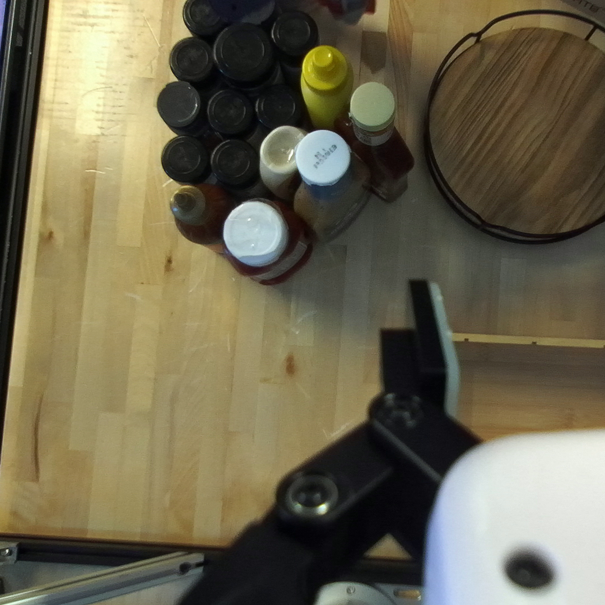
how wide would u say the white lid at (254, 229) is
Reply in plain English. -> 2.2 inches or so.
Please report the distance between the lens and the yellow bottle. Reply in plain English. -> The camera is 19.7 inches from the yellow bottle.
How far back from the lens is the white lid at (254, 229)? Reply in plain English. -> 19.4 inches from the camera.
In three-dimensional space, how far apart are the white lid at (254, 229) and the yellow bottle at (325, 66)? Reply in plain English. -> approx 6.0 inches
